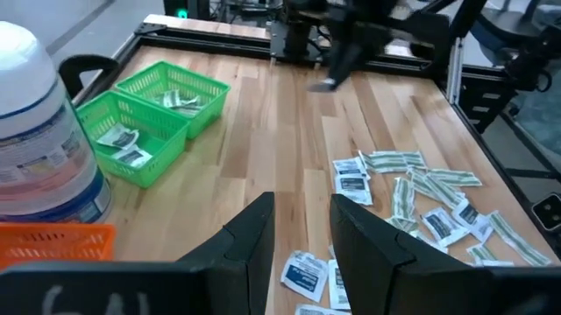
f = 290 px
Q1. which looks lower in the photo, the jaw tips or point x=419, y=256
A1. point x=419, y=256

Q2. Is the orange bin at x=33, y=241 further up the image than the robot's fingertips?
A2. no

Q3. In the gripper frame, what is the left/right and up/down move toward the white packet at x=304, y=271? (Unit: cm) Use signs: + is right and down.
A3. 1.6, 18.8

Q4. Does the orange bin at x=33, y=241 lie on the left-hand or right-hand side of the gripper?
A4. left

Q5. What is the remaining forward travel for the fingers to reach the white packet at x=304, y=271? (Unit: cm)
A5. 17.9

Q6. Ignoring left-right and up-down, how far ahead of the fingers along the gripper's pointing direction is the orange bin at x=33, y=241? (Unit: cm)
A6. 15.0

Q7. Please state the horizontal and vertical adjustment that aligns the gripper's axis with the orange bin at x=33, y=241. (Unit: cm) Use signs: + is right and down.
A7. -27.1, 12.5

